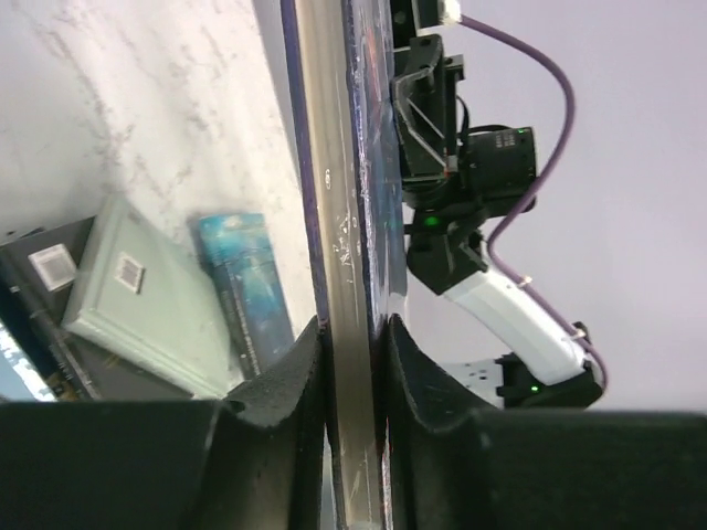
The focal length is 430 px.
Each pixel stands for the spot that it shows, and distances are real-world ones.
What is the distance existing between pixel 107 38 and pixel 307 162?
0.540 m

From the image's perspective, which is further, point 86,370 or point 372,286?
point 86,370

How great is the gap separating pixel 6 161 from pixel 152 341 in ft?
0.663

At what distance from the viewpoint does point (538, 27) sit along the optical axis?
0.709 m

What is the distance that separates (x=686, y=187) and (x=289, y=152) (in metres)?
0.696

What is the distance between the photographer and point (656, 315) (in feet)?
2.475

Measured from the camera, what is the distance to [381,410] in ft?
0.410

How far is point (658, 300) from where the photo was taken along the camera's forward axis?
2.455ft

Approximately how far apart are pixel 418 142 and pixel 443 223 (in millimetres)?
150

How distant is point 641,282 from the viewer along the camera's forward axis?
750mm

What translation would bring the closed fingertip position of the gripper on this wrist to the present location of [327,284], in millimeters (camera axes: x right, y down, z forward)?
(-7, -14, -36)

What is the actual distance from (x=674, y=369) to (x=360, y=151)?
892 millimetres

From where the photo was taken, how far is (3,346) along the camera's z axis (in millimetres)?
313

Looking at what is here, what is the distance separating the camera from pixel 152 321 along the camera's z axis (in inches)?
16.44

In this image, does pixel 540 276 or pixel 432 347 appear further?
pixel 432 347

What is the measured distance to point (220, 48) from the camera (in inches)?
27.60

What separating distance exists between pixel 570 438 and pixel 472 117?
815 mm

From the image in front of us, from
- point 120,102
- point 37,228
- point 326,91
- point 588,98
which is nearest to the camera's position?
point 326,91

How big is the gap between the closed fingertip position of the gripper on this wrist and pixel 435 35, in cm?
22.9

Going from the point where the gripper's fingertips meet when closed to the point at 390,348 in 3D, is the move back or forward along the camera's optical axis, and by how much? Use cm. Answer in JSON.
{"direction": "back", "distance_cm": 3.7}

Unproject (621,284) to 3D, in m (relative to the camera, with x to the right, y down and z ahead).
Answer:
(0.462, 0.032, 0.759)

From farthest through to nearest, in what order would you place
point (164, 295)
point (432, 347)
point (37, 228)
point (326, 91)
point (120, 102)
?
1. point (432, 347)
2. point (120, 102)
3. point (164, 295)
4. point (37, 228)
5. point (326, 91)

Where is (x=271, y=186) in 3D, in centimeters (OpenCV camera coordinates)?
(-15.8, -14.3, 77.0)

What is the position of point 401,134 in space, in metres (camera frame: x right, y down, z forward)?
(0.023, -0.073, 0.239)

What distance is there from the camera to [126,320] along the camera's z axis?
15.07 inches

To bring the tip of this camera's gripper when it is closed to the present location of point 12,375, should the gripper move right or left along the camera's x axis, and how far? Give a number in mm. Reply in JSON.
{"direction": "left", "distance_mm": 254}
